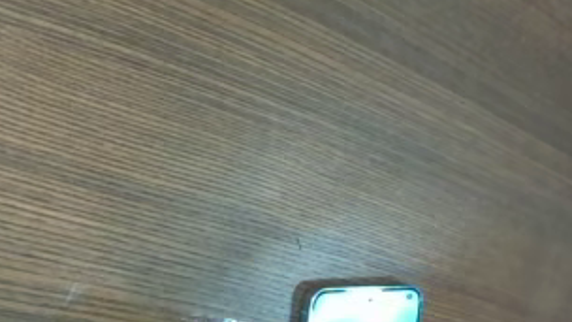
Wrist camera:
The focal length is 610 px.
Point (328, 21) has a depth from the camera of 11.7 inches.
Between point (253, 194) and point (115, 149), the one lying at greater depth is point (253, 194).
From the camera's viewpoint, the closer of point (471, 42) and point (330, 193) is point (330, 193).
